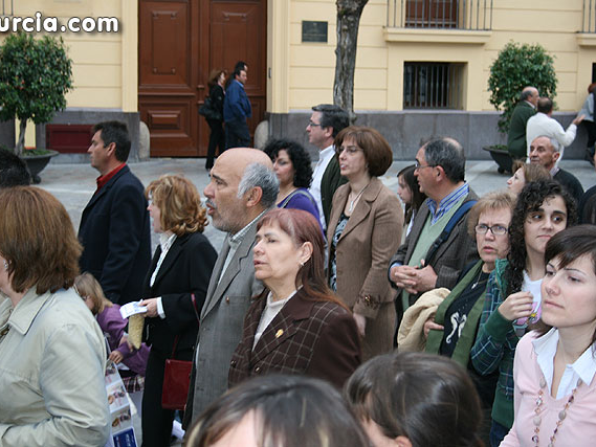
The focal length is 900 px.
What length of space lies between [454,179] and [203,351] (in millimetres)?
2057

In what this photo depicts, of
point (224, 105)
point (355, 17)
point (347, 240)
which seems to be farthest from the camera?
point (224, 105)

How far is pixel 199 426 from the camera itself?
1.52 metres

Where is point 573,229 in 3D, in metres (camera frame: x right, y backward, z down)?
(1.01, -3.30, 0.02)

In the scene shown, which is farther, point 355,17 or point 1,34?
point 1,34

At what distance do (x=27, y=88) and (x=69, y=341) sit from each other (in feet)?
38.9

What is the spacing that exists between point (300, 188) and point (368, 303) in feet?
3.79

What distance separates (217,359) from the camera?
4.14 metres

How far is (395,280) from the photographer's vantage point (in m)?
5.36

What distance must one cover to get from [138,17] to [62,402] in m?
15.4

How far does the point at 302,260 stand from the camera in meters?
3.76

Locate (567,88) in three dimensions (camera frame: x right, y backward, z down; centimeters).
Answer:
(567, -1890, -285)

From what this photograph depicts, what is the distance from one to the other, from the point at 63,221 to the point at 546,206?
2211 millimetres

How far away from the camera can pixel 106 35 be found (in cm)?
1687

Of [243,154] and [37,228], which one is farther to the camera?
[243,154]

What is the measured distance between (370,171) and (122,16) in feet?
39.6

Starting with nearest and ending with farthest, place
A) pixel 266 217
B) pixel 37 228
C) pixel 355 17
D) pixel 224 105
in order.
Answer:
pixel 37 228 → pixel 266 217 → pixel 355 17 → pixel 224 105

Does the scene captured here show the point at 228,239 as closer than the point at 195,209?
Yes

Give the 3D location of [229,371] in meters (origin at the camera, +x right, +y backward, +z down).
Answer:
(-0.28, -3.71, 0.61)

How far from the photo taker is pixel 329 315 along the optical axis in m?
3.49

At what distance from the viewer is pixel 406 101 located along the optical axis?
18723 mm

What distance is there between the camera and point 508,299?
376 cm

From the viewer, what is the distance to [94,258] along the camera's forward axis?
20.0ft
